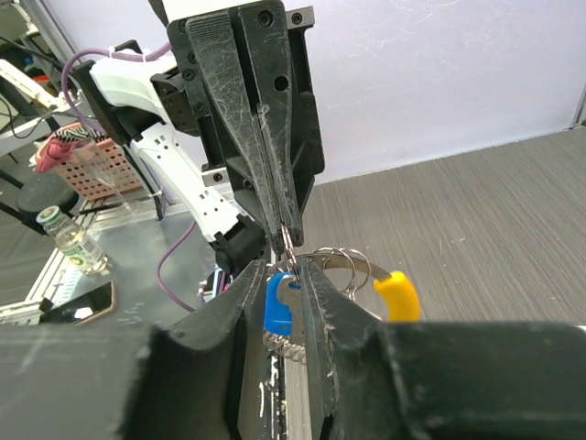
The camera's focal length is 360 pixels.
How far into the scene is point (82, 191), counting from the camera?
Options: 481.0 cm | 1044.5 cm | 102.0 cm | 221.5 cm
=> 102.0 cm
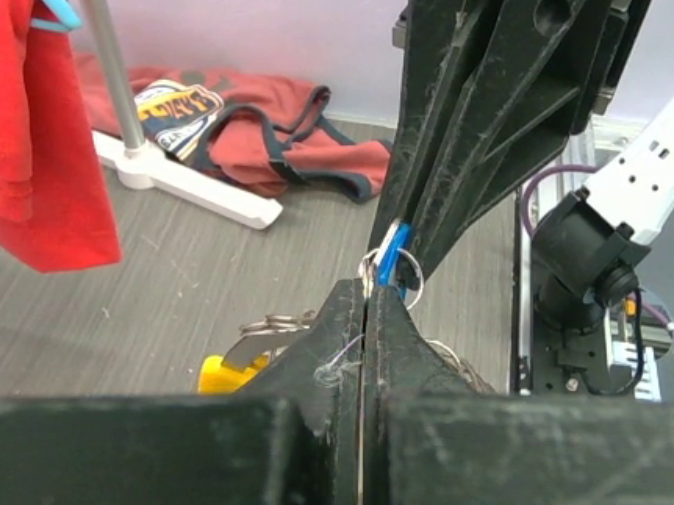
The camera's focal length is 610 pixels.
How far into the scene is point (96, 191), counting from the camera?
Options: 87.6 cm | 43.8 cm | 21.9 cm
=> 43.8 cm
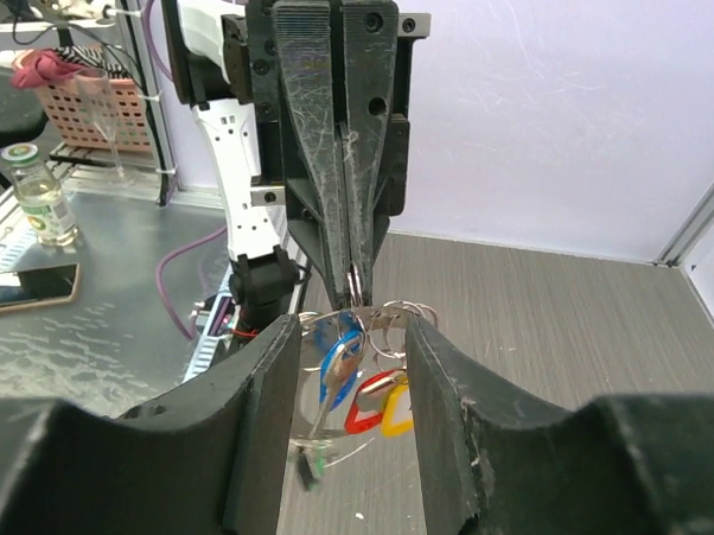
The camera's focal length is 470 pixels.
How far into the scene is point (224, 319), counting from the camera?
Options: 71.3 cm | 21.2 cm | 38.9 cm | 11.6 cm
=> 71.3 cm
